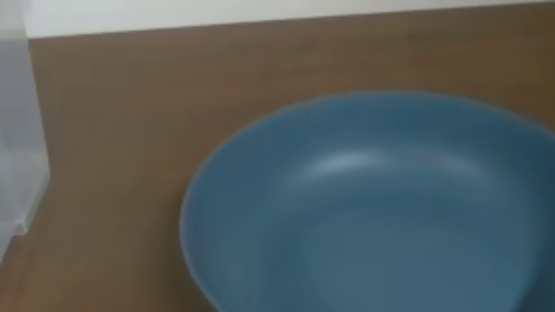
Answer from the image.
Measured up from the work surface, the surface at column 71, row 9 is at 0.02 m.
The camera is 0.24 m above the work surface.
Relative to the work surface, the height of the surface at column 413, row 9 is 0.00 m.
